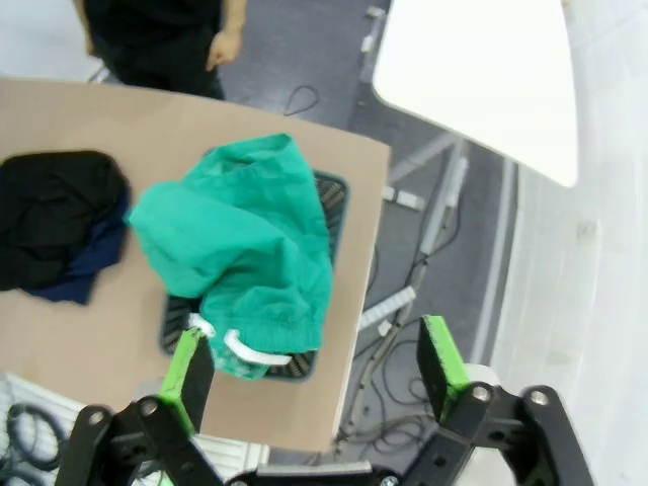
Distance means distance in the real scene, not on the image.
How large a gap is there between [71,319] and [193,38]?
60.4cm

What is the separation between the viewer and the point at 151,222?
0.386 meters

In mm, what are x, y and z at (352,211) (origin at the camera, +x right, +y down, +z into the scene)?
(51, -75, 661)

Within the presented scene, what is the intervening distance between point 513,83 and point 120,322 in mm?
1019

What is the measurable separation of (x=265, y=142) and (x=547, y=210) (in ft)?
4.847

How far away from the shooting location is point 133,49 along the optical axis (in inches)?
24.69

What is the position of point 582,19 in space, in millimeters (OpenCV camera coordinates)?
(1304, -1177, 1244)

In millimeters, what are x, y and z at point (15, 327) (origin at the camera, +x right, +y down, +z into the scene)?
(-586, 142, 513)

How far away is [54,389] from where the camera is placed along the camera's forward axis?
52.1 centimetres

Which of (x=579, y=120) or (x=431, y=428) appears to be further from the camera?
(x=431, y=428)

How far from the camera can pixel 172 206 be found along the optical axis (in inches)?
15.28

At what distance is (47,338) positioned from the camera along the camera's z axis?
1.730 ft

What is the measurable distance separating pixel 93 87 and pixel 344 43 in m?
1.441

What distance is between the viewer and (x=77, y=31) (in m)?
1.037

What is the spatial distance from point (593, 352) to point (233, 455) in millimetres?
1196

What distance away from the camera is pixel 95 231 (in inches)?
20.72

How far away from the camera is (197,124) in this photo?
2.020 ft

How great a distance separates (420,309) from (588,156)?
3.360ft

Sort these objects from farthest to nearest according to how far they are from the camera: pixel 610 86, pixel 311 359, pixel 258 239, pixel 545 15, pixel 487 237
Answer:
pixel 487 237
pixel 610 86
pixel 545 15
pixel 311 359
pixel 258 239

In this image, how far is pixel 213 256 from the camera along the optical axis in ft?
1.263

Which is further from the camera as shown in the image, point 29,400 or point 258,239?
point 29,400

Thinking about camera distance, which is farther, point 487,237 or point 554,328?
point 487,237

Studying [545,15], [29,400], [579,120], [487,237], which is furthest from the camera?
[487,237]
